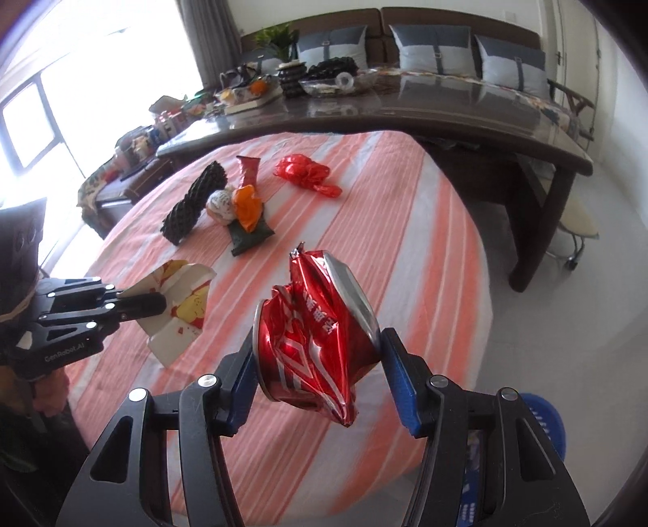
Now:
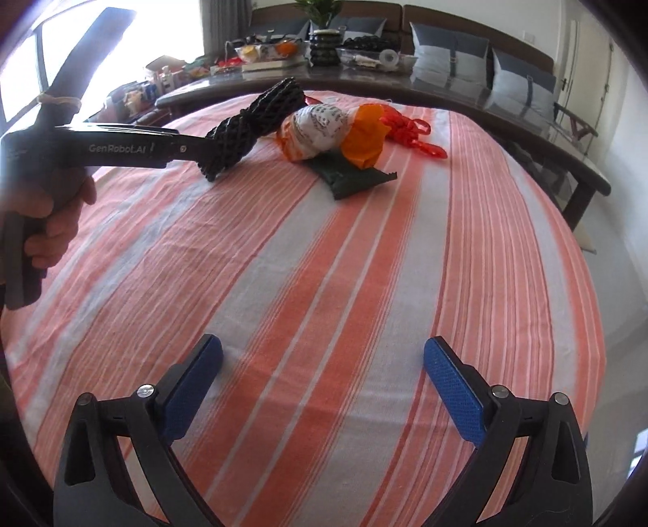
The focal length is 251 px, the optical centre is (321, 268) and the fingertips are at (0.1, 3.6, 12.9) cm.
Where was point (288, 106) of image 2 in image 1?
[208, 190]
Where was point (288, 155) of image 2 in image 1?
[218, 222]
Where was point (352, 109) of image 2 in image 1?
[233, 193]
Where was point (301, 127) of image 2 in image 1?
[211, 209]
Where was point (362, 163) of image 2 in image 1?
[247, 229]
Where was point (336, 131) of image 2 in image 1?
[229, 210]
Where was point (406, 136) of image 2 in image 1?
[309, 182]
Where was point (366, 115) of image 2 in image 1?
[240, 198]
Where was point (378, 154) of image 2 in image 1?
[257, 219]
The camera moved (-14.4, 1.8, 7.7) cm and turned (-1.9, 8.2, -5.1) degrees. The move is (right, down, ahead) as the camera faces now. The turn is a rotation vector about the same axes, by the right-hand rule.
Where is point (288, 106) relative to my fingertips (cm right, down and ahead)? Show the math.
Match in image 1: (208, 190)
Lens distortion: too large to triangulate
Depth by eye: about 18.4 cm
Right of the camera: about -2.8 cm
Down from the camera: about -14.2 cm
From the fingertips = (right, down, depth) - fingertips = (-2.8, -14.2, 18.4) - (0.1, 3.6, 12.9) = (-2.9, -17.8, 5.5) cm
Would closing now pinch that exact spot? no
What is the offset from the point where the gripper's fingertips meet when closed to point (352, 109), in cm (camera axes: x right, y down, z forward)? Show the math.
Match in image 1: (233, 193)
Lens distortion: too large to triangulate
Depth by eye: about 15.6 cm
Right of the camera: about 2.3 cm
Down from the camera: about -11.6 cm
From the fingertips = (right, down, depth) - fingertips = (2.3, -11.6, 15.6) - (0.1, 3.6, 12.9) = (2.2, -15.2, 2.7) cm
Would closing now pinch that exact spot? no
